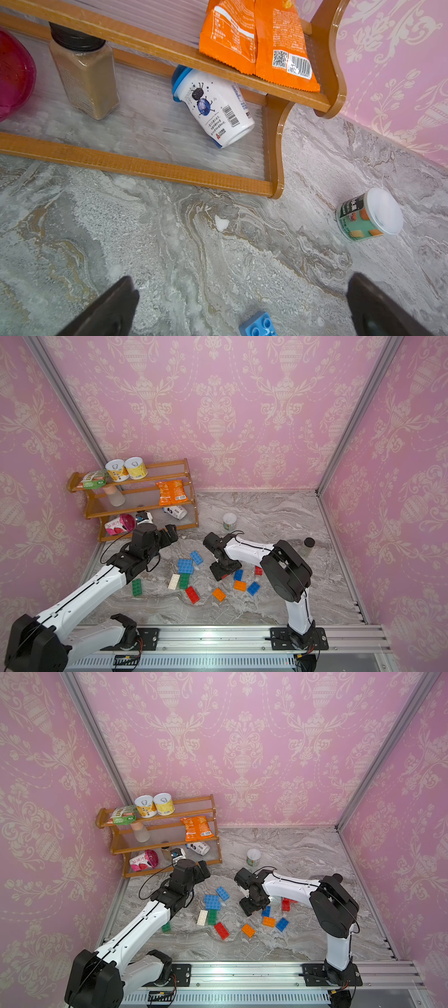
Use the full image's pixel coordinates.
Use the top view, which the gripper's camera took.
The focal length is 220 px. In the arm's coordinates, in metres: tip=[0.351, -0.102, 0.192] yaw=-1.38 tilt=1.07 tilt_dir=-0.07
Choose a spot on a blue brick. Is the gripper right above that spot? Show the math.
Blue brick: at (263, 335)
Spot straight below the gripper: (172, 295)
Error right in the picture ≈ 0.096 m
Error up in the picture ≈ -0.036 m
Picture right, in the arm's axes = (cos(yaw), sin(yaw)) = (cos(-1.38), sin(-1.38)) = (0.190, -0.982)
Picture up, in the arm's axes = (-sin(yaw), cos(yaw)) = (0.982, 0.190)
Move = error right × picture right + error up × picture up = 0.096 × (0.190, -0.982) + (-0.036) × (0.982, 0.190) = (-0.017, -0.101) m
Target = tip + move = (0.351, -0.102) + (-0.017, -0.101) = (0.334, -0.203) m
Distance to move = √((-0.017)² + (-0.101)²) = 0.102 m
Lined up (within 0.02 m)? 0.102 ≥ 0.02, so no
